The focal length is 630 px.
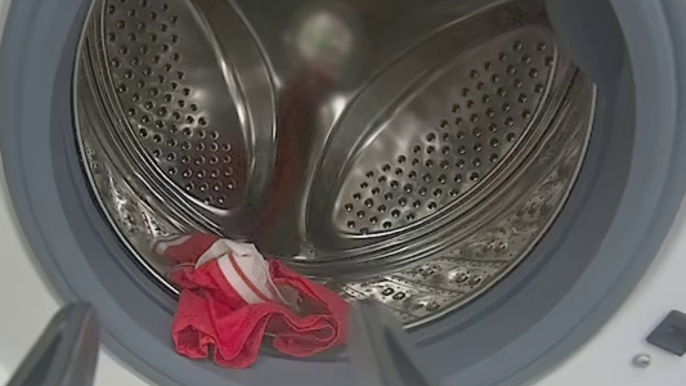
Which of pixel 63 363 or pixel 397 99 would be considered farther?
pixel 397 99

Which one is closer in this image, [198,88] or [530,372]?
[530,372]

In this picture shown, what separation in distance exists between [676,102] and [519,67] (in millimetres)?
413

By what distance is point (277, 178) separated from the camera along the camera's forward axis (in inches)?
29.32

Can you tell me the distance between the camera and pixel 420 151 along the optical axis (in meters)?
0.74

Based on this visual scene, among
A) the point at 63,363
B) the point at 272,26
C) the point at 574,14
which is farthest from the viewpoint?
the point at 272,26

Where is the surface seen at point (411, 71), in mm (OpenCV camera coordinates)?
(67, -124, 707)

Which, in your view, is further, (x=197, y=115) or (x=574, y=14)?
(x=197, y=115)

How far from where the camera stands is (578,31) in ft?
1.17

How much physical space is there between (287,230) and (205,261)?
1.070 feet

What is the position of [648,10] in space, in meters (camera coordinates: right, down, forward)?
(0.124, -0.074, 0.296)

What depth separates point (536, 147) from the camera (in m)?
0.75

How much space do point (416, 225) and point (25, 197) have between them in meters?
0.52

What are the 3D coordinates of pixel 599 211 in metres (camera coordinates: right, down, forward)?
(0.130, 0.011, 0.355)

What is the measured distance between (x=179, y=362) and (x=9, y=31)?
208mm

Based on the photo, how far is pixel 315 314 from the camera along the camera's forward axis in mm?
451

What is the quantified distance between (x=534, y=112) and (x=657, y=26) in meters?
0.45

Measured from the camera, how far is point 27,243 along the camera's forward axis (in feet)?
1.11

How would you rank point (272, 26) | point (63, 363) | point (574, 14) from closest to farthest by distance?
point (63, 363) < point (574, 14) < point (272, 26)

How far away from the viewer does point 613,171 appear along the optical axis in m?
0.34

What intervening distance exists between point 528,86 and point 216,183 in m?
0.35

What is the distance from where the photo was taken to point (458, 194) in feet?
2.51

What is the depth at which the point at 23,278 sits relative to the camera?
0.35 m
